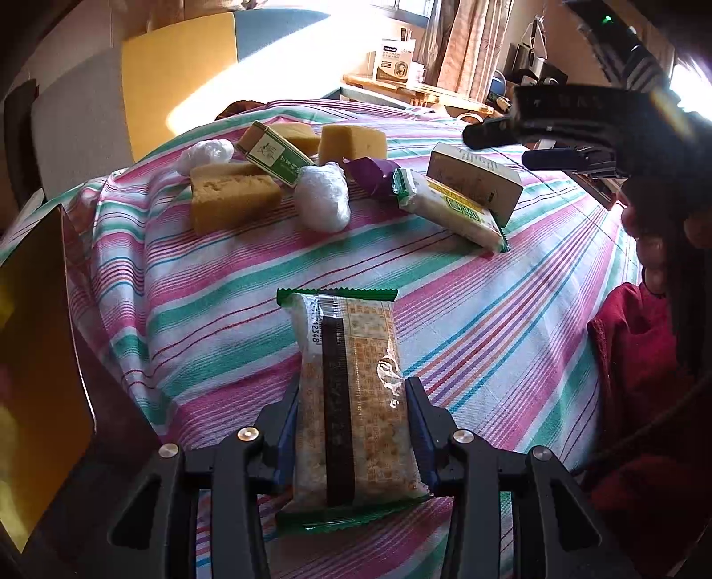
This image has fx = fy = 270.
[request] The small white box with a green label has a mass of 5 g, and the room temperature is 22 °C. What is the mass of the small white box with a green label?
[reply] 5 g
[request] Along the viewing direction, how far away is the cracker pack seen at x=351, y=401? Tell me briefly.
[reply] Approximately 9.7 cm.
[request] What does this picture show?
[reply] A gripper's black jaws are around a clear packet with green ends, above a striped cloth with sponges, boxes and other small items on it.
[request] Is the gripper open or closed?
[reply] Partly open, closed around an item
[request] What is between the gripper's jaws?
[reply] A clear packet of cracker-like food
